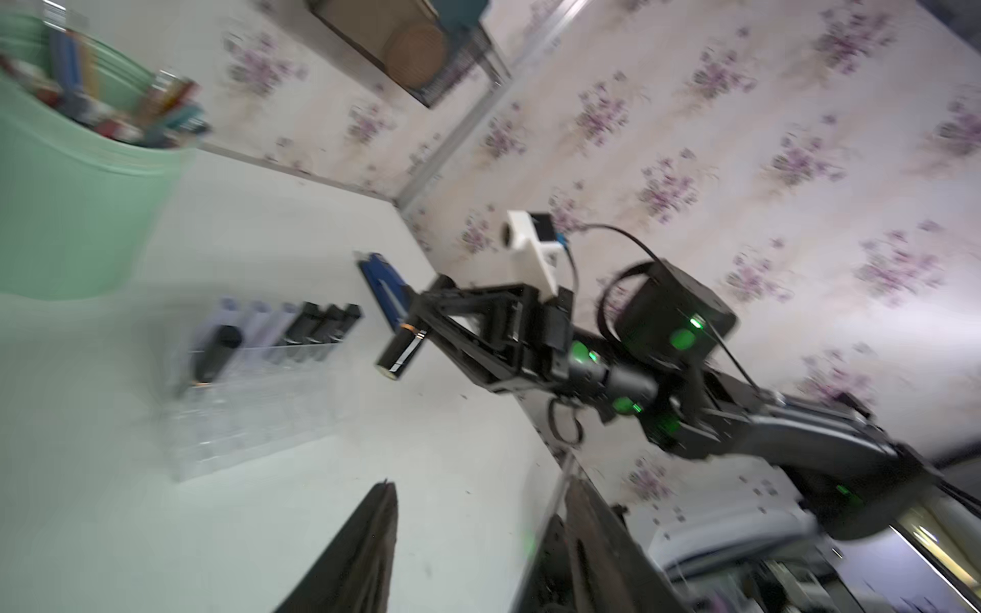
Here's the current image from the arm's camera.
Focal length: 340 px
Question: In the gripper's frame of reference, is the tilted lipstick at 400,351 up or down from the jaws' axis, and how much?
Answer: 49mm down

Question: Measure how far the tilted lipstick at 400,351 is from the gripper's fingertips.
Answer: 158mm

